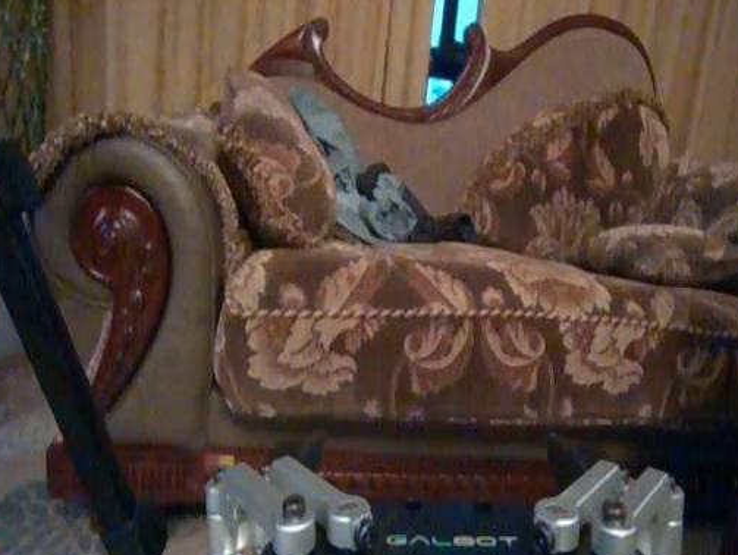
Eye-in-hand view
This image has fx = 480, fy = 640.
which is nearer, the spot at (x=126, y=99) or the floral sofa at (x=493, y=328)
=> The floral sofa at (x=493, y=328) is closer.
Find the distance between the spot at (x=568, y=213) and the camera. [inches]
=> Looks like 60.5 inches.
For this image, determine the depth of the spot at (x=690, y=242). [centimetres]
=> That's 118.7 centimetres.
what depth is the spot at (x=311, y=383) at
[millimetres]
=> Somewhere near 868 millimetres.
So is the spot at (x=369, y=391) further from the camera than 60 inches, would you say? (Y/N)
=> N
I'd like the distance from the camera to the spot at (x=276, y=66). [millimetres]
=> Depth: 1698 millimetres.
